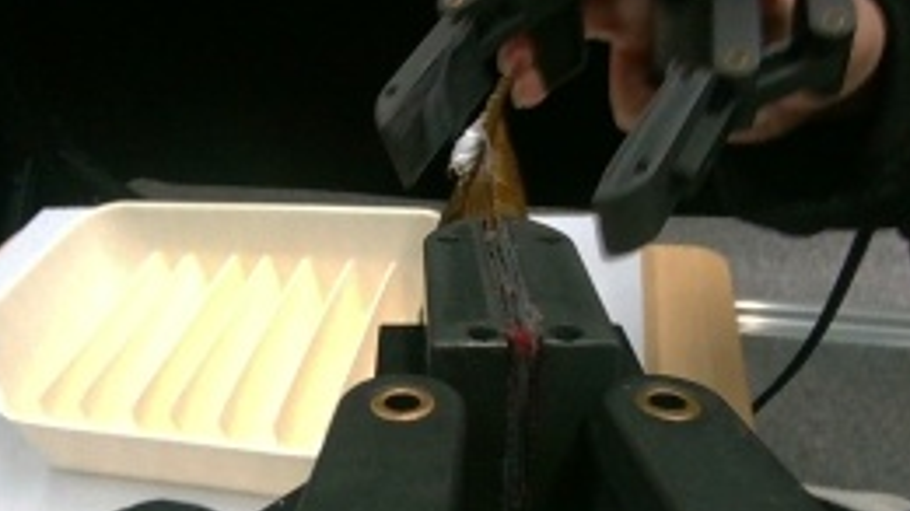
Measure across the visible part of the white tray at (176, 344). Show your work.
True size ≈ 16.2 cm
Opposite edges: (196, 485), (205, 206)
Size in pixels = √((205 − 196)² + (485 − 206)²) = 279 px
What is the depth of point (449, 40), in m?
0.197
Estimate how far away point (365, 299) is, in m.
0.435
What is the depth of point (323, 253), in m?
0.444
